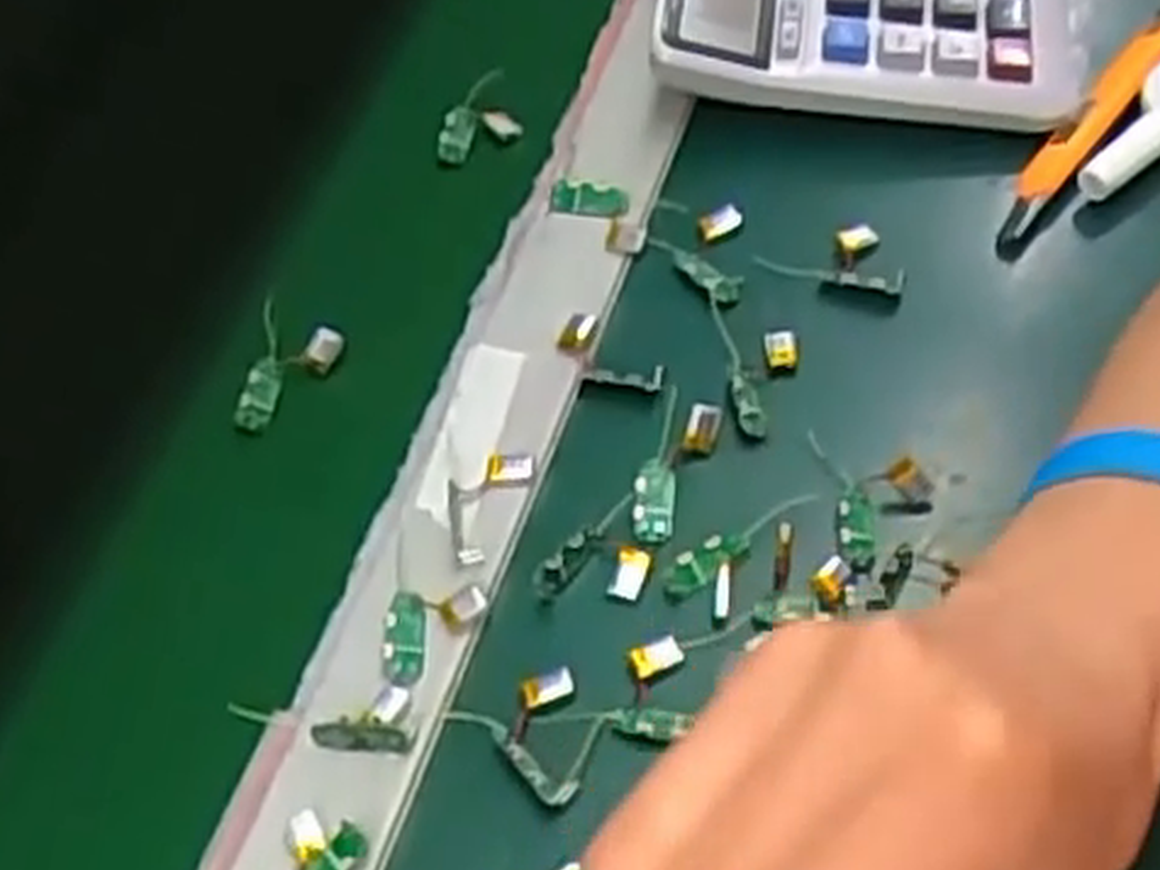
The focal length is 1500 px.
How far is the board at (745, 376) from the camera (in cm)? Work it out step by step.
Endpoints: (724, 312), (750, 442)
Real size: about 4.4 cm
Apparent size = sqrt((750 - 724)^2 + (442 - 312)^2) = 133 px
Depth = focal length * real size / apparent size = 1500 * 4.4 / 133 = 49.6 cm
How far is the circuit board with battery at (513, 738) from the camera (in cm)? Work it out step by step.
Endpoints: (543, 672), (553, 813)
Real size: about 4.0 cm
Apparent size = sqrt((553 - 543)^2 + (813 - 672)^2) = 141 px
Depth = focal length * real size / apparent size = 1500 * 4.0 / 141 = 42.6 cm
